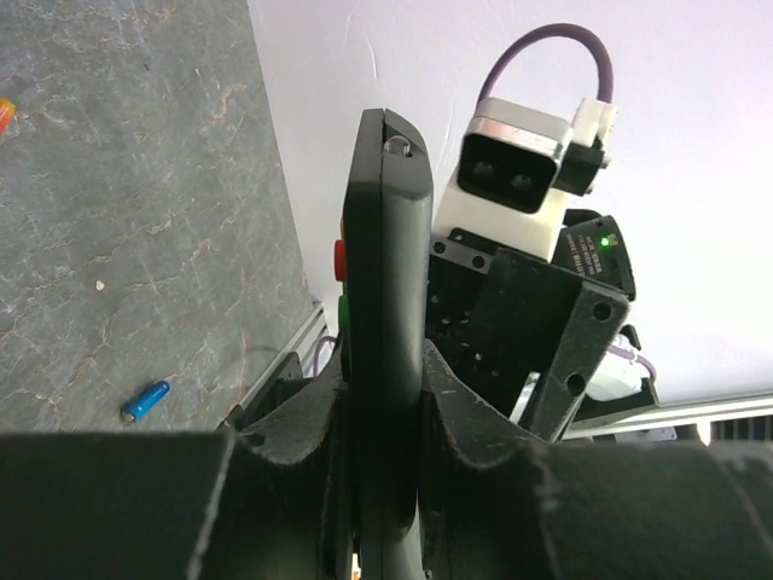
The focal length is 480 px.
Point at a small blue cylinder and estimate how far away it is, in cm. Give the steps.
Position in the image: (135, 410)
Opposite edges: (122, 420), (169, 385)
Span in pixels = sqrt((169 - 122)^2 + (420 - 385)^2) = 59 px
Physical span ≈ 4.0 cm
Depth = focal length * physical span / span in pixels = 480 * 4.0 / 59 = 32.5 cm
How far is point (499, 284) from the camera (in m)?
0.216
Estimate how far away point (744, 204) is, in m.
0.728
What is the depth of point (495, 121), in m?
0.194
